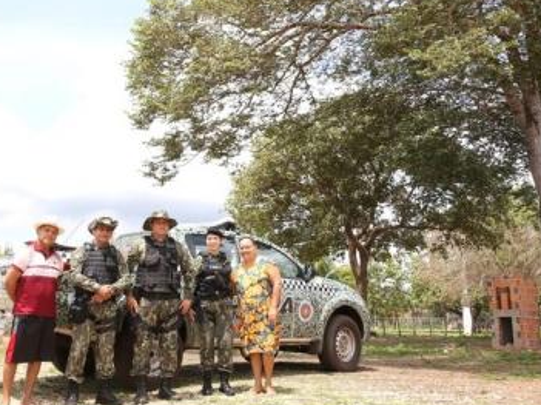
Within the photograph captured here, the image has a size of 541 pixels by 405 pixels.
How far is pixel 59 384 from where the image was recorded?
828 centimetres

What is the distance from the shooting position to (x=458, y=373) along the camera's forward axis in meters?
10.4

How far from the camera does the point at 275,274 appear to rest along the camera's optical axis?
7753mm

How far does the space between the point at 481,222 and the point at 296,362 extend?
1540 centimetres

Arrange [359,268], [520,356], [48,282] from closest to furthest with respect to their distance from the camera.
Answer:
[48,282] → [520,356] → [359,268]

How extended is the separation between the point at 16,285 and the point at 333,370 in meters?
5.07

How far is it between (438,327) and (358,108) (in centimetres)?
3394

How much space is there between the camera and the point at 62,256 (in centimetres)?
748

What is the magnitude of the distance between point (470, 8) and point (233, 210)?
719 inches

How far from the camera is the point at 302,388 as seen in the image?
314 inches

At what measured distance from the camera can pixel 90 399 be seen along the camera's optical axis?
7.14 m

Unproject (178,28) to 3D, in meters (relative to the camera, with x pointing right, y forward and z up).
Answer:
(-2.16, 15.67, 4.08)

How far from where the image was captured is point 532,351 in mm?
15346

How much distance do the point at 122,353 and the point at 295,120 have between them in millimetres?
10497

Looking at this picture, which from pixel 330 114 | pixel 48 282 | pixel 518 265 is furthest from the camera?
pixel 518 265

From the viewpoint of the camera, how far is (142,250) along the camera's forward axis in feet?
22.9

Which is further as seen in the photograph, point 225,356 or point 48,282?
point 225,356

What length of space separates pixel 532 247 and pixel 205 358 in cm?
3739

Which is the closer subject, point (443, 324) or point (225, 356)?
point (225, 356)

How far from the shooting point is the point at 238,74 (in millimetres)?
14912

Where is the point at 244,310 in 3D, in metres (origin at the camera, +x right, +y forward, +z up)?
(-0.30, 7.70, -1.20)

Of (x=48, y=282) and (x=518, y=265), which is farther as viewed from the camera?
(x=518, y=265)

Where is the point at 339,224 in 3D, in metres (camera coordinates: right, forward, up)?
(2.60, 26.17, -0.80)
